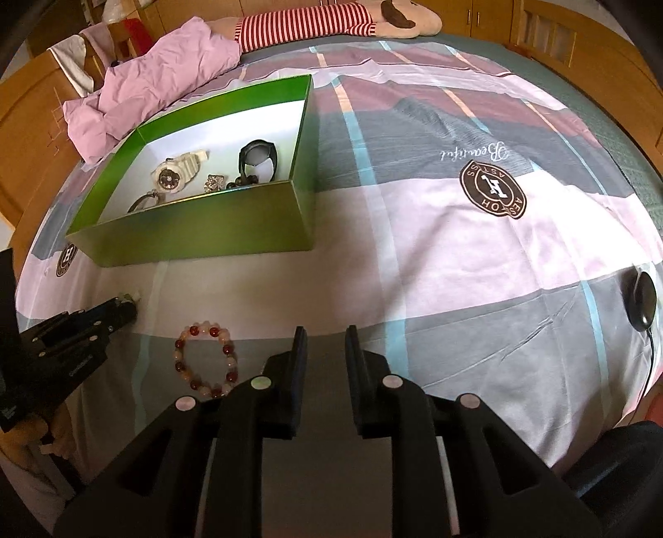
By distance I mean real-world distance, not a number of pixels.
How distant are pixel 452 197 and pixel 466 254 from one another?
0.065m

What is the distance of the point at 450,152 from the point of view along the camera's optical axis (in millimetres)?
245

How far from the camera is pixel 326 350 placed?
16.3 cm

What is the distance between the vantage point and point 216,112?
0.269 metres

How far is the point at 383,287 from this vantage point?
0.181m

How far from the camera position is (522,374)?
0.132 meters

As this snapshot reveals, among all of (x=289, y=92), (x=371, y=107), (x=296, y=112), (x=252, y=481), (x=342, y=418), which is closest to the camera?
(x=252, y=481)

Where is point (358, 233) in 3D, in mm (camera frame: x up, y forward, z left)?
(29, 205, -25)

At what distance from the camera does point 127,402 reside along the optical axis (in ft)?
0.493

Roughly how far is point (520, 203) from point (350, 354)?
239 mm

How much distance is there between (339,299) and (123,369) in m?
0.212

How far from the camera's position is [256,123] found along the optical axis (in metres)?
0.288

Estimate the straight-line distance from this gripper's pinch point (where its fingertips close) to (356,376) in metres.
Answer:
0.046

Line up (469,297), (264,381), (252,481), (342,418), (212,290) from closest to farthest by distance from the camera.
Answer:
1. (252,481)
2. (264,381)
3. (342,418)
4. (469,297)
5. (212,290)

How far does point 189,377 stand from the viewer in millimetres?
161

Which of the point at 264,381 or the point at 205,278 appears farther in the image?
the point at 205,278

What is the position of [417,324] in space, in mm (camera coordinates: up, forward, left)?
(-37, 164, -61)

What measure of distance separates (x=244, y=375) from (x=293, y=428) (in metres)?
0.109

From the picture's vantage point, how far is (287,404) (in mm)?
71

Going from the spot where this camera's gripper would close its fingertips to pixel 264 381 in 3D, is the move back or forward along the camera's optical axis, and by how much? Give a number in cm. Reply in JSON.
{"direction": "back", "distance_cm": 5.1}

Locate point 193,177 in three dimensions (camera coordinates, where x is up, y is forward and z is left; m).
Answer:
(0.117, 0.278, 0.171)

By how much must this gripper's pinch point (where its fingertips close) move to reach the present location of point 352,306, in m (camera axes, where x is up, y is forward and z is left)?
(0.011, 0.047, -0.016)

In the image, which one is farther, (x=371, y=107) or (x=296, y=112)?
(x=371, y=107)

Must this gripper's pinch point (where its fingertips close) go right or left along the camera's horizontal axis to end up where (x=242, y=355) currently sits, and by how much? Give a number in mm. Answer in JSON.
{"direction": "left", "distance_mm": 62}

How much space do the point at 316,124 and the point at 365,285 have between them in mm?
186

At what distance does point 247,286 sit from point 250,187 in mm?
83

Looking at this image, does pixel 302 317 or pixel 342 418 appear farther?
pixel 302 317
